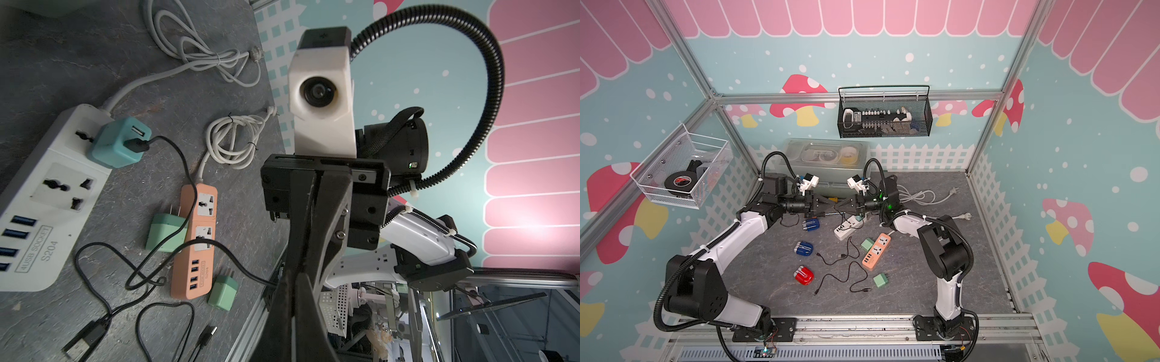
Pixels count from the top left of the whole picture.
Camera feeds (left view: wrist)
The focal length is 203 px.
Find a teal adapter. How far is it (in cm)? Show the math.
Pixel: (118, 142)
Edge pixels: (109, 167), (131, 116)
Span in the image = √((131 − 109)² + (167 − 116)²) = 56 px
Physical span ≈ 5.3 cm
Depth = focal length × physical span ÷ span in the image = 203 × 5.3 ÷ 56 = 19.2 cm
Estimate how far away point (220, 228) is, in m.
0.399
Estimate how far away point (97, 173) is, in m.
0.205
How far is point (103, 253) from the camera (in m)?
0.226
